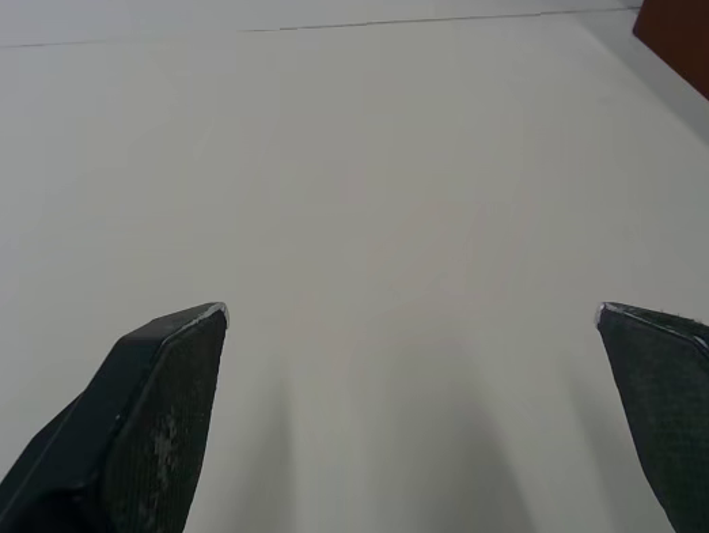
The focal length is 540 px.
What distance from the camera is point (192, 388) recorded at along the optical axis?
8.1cm

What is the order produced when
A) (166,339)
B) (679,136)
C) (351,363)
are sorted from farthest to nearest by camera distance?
(679,136)
(351,363)
(166,339)

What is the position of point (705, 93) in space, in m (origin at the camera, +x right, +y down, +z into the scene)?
(0.159, -0.079, 0.236)

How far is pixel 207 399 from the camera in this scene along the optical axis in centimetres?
9.0

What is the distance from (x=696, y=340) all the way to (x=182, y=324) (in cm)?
7.5

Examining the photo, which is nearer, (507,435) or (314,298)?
(507,435)

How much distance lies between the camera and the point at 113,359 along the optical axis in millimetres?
71

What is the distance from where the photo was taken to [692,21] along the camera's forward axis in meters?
0.238

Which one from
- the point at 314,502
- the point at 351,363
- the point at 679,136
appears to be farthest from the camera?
the point at 679,136

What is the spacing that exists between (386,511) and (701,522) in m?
0.065

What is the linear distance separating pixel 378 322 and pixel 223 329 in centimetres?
6.0

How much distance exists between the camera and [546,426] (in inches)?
5.05

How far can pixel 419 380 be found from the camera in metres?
0.139

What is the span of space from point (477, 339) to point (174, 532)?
0.310 ft

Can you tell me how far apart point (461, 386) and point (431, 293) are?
3.1 centimetres

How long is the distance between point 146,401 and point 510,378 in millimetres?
98

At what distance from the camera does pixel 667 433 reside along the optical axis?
0.077m

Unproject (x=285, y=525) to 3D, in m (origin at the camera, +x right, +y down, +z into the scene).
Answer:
(-0.015, 0.056, 0.115)

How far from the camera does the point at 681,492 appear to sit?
0.241 feet

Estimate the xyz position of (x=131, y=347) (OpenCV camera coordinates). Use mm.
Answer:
(-30, 11, 73)

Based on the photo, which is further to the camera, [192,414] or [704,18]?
[704,18]

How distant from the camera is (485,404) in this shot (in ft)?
0.436

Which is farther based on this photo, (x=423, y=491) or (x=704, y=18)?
(x=704, y=18)
